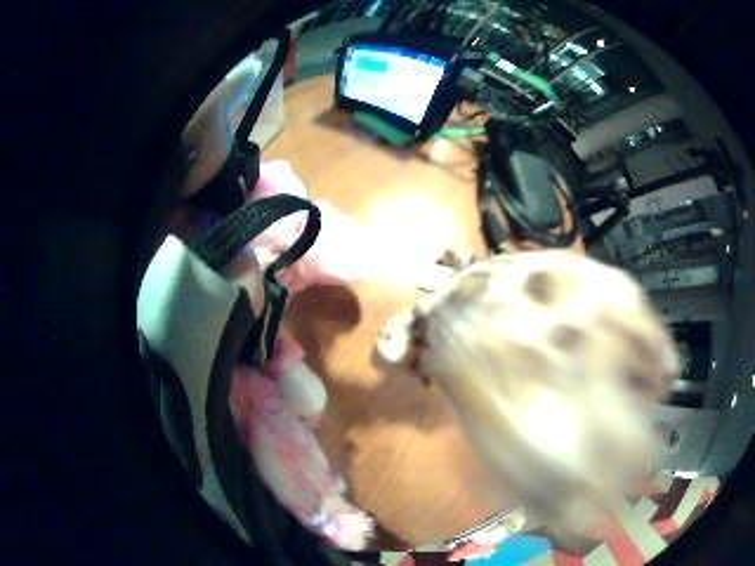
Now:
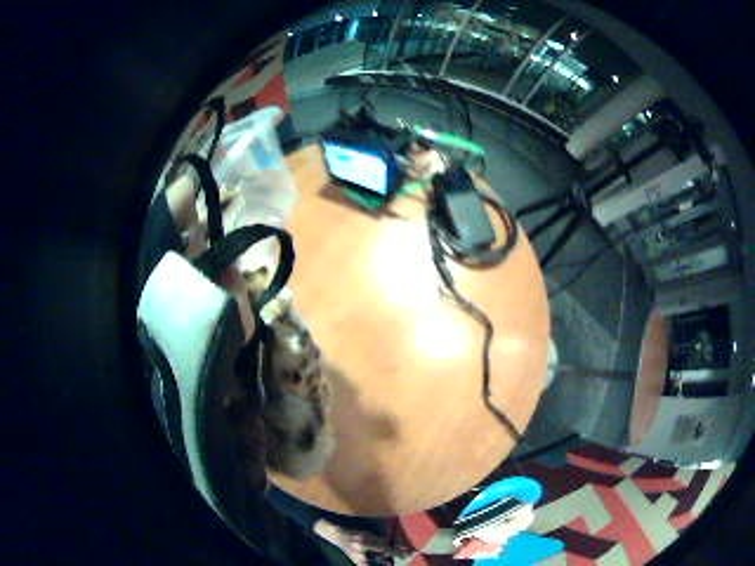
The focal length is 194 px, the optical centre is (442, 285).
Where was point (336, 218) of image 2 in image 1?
[339, 151]
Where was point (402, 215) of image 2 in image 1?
[440, 163]
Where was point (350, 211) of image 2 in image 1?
[360, 146]
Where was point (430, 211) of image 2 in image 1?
[483, 165]
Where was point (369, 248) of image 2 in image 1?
[388, 199]
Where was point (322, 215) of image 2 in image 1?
[317, 146]
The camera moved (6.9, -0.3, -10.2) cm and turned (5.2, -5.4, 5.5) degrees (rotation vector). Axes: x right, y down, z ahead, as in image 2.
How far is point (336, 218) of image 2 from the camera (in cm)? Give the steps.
In image 1: (339, 151)
Lens distortion: too large to triangulate
Estimated depth ≈ 26.7 cm
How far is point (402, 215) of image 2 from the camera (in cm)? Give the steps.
In image 1: (440, 163)
Lens distortion: too large to triangulate
Estimated depth ≈ 29.5 cm
